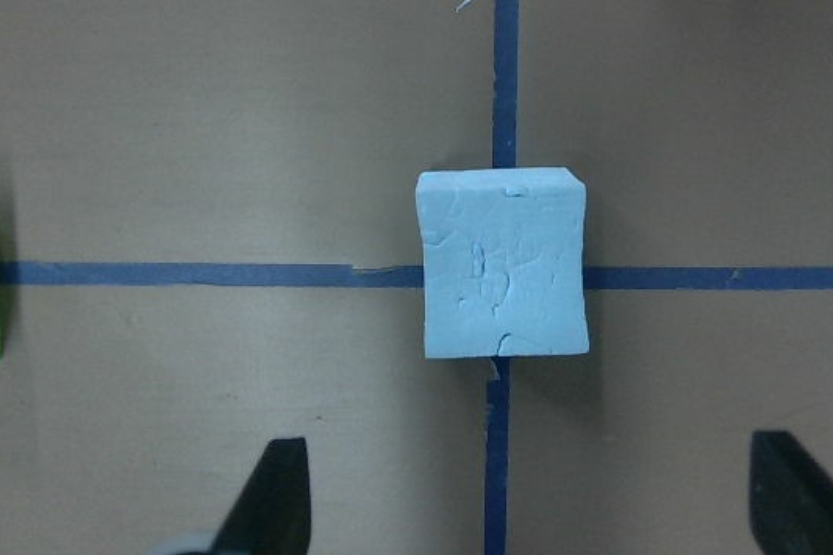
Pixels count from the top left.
- fingertips to the block at (500, 230), forward component along the gripper's axis only?
- 87 mm.
- How far left/right must the TCP travel to sit in line with the block at (500, 230)?
- Left by 2 mm.
- Please tell me if, in the camera image, the end effector must shift up or down to be aimed at the block at (500, 230).
- Up.
